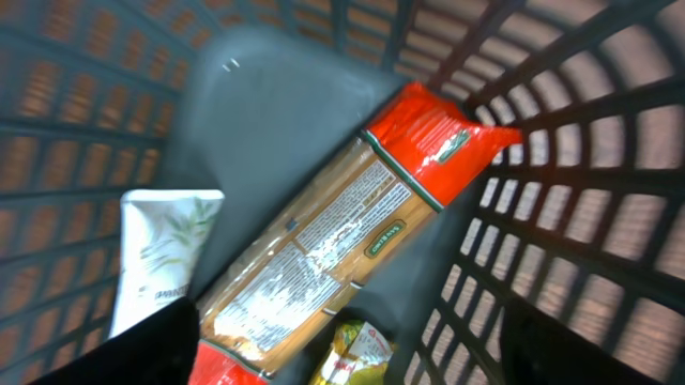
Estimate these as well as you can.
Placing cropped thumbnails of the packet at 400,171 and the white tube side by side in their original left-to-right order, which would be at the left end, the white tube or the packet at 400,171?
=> the white tube
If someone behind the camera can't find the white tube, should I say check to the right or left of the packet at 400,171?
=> left
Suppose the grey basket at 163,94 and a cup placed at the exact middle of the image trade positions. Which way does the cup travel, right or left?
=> left
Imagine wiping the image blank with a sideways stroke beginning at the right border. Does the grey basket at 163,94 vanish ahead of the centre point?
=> no
